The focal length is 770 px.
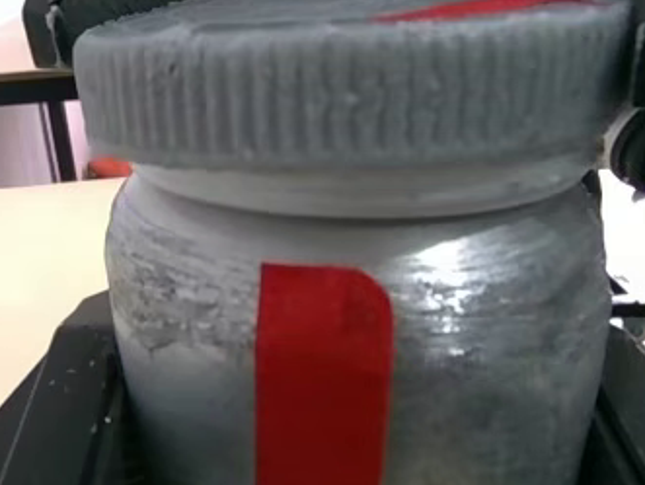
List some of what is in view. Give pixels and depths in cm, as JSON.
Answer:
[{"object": "jar", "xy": [357, 433], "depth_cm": 6.0}]

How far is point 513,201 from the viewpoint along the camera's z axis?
6.0 cm

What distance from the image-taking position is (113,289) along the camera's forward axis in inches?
2.72

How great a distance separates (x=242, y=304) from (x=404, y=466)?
18 mm

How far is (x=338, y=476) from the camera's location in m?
0.061

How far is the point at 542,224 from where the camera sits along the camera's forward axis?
2.45 inches

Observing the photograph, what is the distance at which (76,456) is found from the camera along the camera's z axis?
63mm

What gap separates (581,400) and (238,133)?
3.6cm

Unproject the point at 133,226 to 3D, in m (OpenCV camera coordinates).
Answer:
(-0.016, -0.001, 0.065)

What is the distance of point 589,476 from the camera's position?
6.9 cm

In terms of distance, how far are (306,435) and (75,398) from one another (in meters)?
0.023

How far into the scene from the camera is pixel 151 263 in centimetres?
6.4

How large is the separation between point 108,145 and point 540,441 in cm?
4.3

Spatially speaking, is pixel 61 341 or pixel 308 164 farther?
pixel 61 341

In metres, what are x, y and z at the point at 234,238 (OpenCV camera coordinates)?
(-0.007, 0.000, 0.061)

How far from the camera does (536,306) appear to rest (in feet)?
0.200
